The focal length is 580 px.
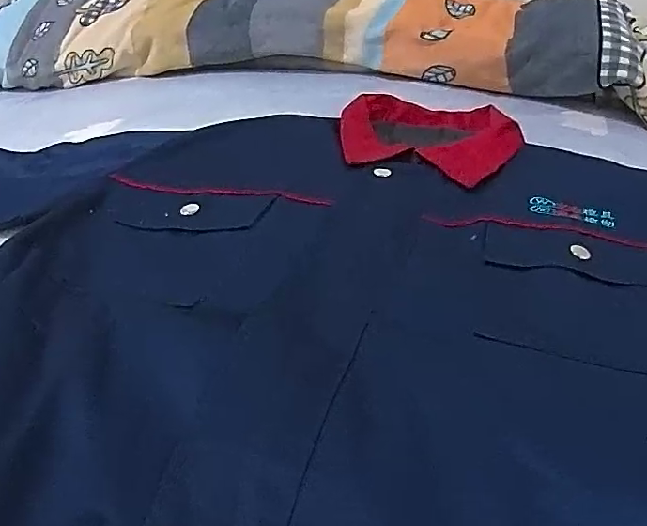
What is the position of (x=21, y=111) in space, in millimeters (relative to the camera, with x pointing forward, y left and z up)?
(876, 523, 276)

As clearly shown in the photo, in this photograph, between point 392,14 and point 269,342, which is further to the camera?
point 392,14

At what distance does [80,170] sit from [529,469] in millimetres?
483

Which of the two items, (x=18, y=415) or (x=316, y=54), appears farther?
(x=316, y=54)

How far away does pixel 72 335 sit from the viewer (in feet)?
1.021

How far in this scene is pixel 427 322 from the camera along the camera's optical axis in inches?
11.92

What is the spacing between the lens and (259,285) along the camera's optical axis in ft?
1.130

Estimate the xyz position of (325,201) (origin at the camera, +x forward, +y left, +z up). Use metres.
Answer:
(0.433, -0.001, 0.046)

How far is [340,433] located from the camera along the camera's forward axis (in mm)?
238

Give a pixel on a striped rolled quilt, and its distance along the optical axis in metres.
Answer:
[413,33], 0.751 metres

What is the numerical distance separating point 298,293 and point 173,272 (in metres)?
0.090

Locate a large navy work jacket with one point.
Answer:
(413, 404)

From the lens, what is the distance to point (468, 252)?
367mm

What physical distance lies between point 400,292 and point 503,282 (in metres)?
0.064

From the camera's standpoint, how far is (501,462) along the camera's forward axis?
0.218 metres

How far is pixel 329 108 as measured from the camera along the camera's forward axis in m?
0.695

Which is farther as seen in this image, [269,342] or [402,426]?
[269,342]

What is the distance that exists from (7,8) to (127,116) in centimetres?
61.3

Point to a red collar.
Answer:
(428, 134)

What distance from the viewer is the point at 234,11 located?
83.1cm
